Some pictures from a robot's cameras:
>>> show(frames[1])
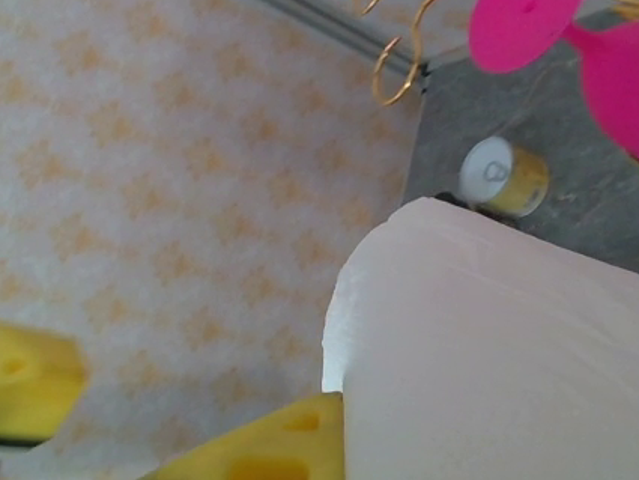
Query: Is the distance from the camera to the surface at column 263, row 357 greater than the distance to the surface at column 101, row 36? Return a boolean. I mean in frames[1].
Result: True
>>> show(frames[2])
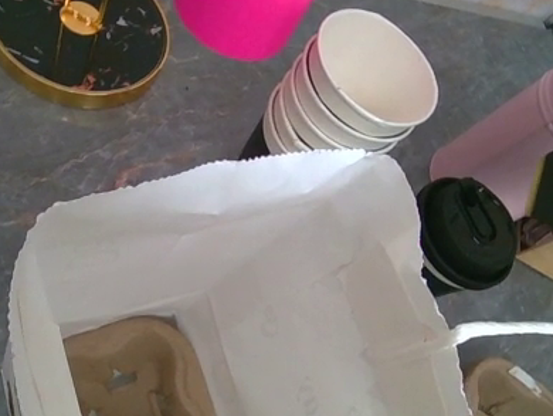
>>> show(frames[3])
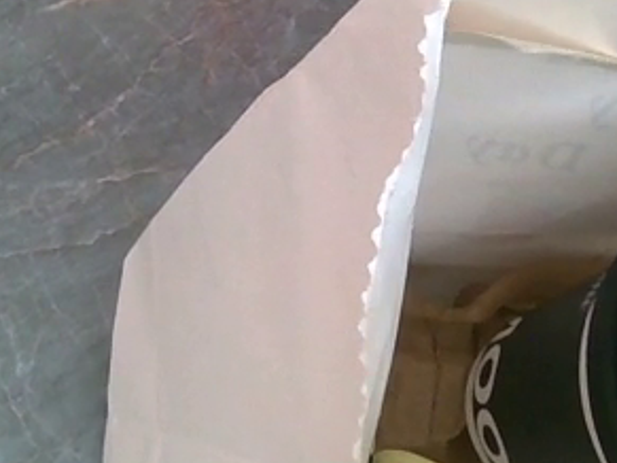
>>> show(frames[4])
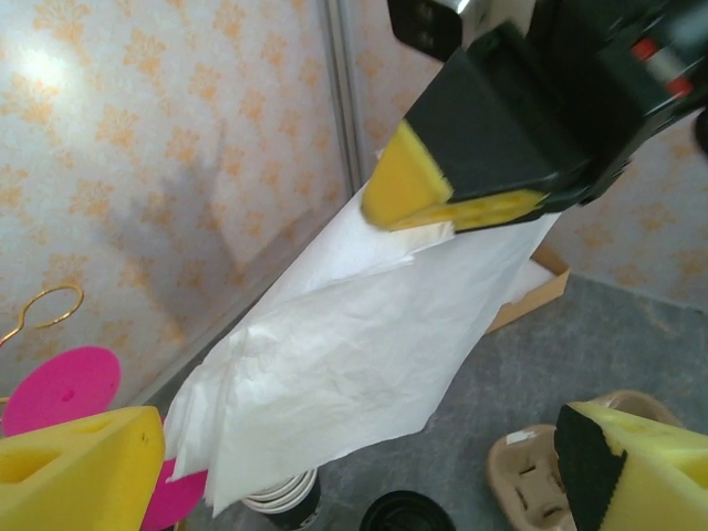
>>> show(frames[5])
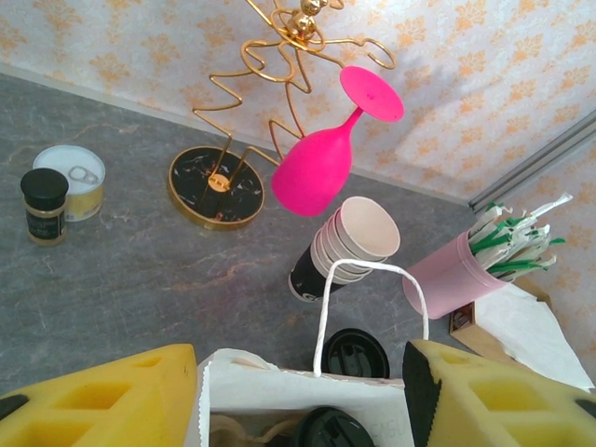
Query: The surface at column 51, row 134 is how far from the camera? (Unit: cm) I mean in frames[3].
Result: 34.8 centimeters
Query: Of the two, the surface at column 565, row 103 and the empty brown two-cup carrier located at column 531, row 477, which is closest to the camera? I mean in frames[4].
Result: The surface at column 565, row 103
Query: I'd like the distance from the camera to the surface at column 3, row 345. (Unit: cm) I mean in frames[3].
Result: 33.0 centimeters
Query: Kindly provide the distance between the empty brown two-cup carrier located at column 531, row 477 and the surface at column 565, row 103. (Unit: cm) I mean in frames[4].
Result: 45.3 centimeters
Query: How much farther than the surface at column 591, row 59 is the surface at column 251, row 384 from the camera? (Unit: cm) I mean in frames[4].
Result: 7.6 centimeters
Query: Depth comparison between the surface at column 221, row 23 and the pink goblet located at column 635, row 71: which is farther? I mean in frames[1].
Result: The surface at column 221, row 23
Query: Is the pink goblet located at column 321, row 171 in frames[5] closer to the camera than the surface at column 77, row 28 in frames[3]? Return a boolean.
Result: False
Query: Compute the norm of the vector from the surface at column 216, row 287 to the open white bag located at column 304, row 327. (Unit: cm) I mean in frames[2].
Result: 7.0 centimeters
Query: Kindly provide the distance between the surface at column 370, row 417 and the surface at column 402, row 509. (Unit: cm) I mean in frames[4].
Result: 22.0 centimeters
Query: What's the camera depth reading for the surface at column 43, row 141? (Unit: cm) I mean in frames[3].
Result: 34.7 centimeters
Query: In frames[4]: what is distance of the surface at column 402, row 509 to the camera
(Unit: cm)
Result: 43.2 centimeters
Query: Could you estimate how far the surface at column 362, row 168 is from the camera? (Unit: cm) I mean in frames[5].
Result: 85.0 centimeters
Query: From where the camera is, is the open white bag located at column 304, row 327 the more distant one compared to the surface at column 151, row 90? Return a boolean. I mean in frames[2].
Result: False
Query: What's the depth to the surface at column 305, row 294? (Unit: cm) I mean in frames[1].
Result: 86.8 centimeters
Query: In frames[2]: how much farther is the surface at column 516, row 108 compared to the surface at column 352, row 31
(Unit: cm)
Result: 15.6 centimeters
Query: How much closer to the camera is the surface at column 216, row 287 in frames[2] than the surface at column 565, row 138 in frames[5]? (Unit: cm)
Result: 50.5 centimeters
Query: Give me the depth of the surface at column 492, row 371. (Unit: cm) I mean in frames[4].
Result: 60.7 centimeters
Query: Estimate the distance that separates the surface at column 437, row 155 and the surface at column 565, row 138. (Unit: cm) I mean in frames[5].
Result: 27.8 centimeters
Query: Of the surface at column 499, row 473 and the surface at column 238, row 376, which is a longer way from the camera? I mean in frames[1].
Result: The surface at column 238, row 376
